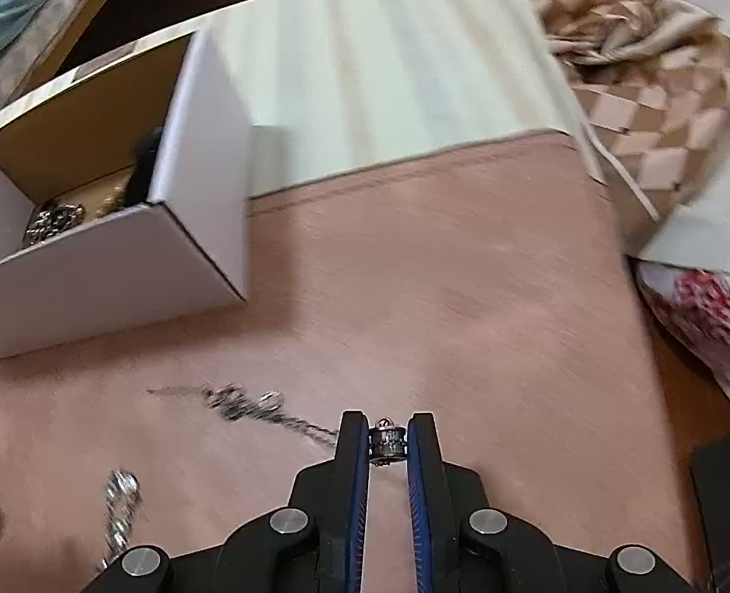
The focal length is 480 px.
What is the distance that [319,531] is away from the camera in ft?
0.248

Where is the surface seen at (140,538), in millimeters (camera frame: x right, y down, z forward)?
(-91, 96, 161)

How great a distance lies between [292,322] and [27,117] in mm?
206

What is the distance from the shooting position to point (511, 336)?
0.563 ft

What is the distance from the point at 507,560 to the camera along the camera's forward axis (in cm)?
6.3

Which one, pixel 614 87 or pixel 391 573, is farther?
pixel 614 87

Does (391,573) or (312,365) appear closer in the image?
(391,573)

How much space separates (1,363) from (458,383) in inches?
9.91

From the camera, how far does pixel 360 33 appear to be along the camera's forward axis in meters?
0.288

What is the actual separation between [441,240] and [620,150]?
1.528 ft

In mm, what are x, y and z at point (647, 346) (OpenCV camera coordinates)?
(108, 19, 161)

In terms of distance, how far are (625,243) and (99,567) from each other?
625 mm

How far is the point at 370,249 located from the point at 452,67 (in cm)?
13.1

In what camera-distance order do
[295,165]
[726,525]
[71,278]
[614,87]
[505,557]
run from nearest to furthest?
1. [505,557]
2. [71,278]
3. [295,165]
4. [726,525]
5. [614,87]

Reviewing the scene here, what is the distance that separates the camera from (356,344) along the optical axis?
0.600ft

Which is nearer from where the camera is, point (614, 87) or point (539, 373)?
point (539, 373)

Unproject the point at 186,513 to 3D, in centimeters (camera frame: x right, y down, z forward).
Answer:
(-7.0, 8.3, 16.3)

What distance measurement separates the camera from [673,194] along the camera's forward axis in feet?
1.609

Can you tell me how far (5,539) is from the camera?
0.169 m

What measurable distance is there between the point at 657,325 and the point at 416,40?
527mm

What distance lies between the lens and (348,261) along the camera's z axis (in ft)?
0.662

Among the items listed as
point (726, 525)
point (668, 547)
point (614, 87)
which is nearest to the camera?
point (668, 547)

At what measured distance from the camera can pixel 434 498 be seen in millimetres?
82
